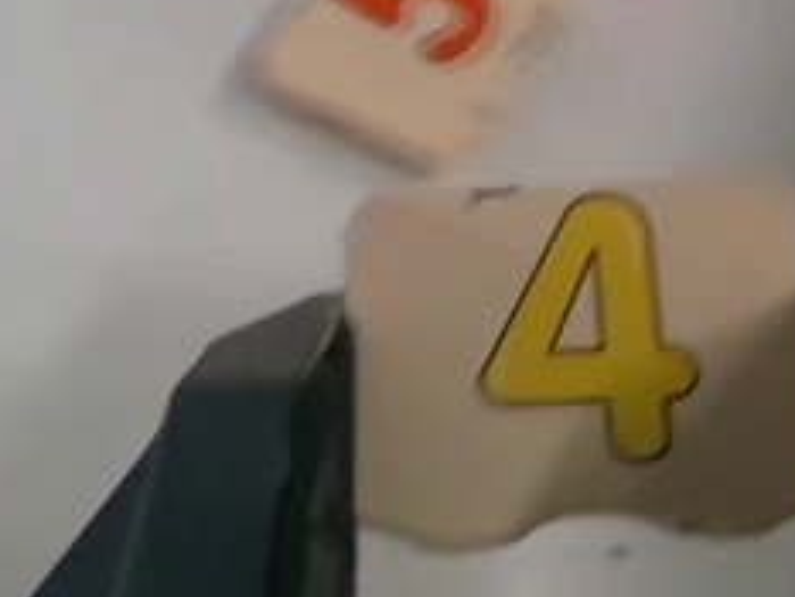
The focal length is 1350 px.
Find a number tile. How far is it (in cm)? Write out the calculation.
Position in the image: (571, 349)
Endpoints: (578, 188), (594, 512)
Apparent size = √((594 - 578)² + (512 - 188)²) = 324 px
Actual size ≈ 2.3 cm
Depth = focal length · actual size / apparent size = 1350 · 2.3 / 324 = 9.6 cm
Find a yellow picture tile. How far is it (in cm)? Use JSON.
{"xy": [404, 35], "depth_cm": 16.2}
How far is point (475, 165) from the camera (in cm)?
15.8
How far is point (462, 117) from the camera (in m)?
0.157
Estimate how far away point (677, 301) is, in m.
0.096
